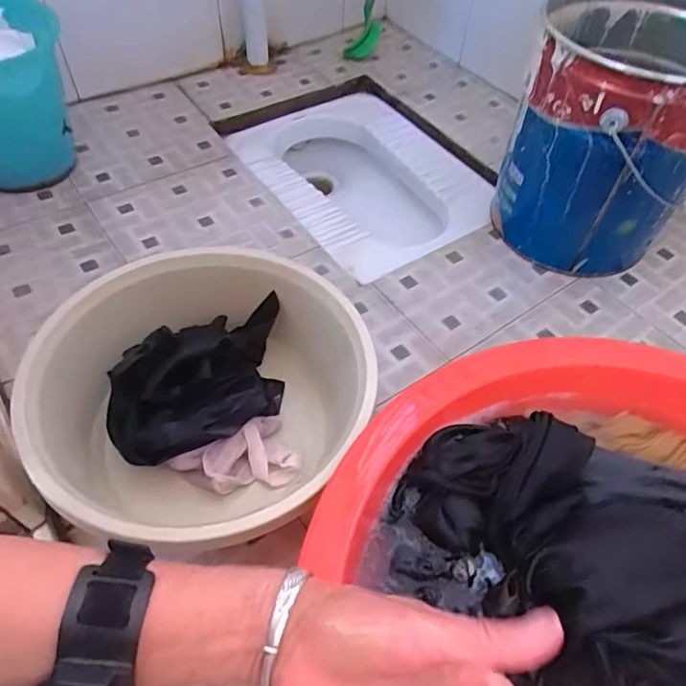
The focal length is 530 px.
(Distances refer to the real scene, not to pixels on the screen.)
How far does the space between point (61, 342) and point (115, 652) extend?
44.7cm

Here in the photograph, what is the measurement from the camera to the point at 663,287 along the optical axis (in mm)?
852

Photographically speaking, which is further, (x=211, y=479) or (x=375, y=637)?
(x=211, y=479)

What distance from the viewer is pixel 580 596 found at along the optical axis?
39.6 cm

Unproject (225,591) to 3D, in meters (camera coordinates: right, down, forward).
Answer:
(-0.058, 0.124, 0.265)

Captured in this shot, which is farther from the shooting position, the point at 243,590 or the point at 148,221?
the point at 148,221

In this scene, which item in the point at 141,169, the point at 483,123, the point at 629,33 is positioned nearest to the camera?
the point at 629,33

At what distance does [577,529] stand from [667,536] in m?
0.067

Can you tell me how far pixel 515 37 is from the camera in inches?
47.11

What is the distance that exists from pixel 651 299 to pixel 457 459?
520mm

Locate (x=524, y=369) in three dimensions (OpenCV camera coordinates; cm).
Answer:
(18.8, 2.7, 55.2)

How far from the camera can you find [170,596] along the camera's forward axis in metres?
0.259

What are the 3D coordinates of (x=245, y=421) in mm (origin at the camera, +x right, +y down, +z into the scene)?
(-111, 89, 610)

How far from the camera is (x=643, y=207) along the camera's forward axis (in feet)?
2.451

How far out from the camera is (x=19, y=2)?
29.14 inches

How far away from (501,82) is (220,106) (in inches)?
26.12

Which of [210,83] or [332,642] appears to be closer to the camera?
[332,642]

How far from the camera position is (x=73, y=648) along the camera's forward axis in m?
0.242

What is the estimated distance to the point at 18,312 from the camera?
78.4 cm

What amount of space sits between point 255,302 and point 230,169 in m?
0.422

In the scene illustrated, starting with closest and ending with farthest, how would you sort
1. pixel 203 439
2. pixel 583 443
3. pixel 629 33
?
pixel 583 443 < pixel 203 439 < pixel 629 33

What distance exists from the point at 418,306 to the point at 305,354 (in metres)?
0.197

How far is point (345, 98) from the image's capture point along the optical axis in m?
1.204
